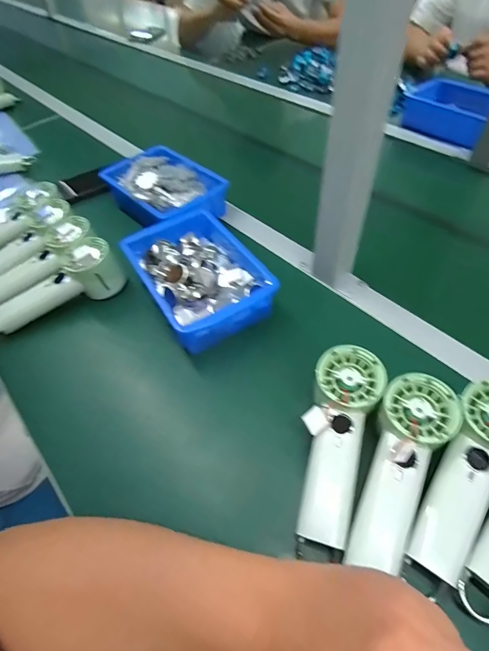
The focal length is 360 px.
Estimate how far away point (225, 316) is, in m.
0.465
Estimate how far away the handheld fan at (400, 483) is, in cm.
31.5
